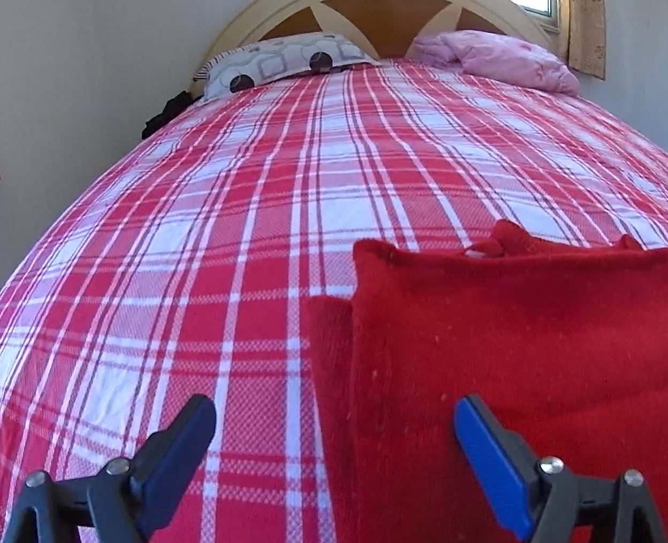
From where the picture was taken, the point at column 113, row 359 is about 18.5 centimeters away.
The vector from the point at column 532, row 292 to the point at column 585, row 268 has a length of 5.5 centimeters.
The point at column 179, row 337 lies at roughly 19.6 centimeters from the camera.
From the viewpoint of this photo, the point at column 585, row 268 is 17.1 centimeters away.
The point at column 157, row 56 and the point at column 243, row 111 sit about 120.6 centimeters from each other.
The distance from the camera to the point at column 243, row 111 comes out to 66.0 centimeters.
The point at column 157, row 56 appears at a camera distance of 125.2 centimeters.
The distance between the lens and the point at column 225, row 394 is 16.2 centimeters.
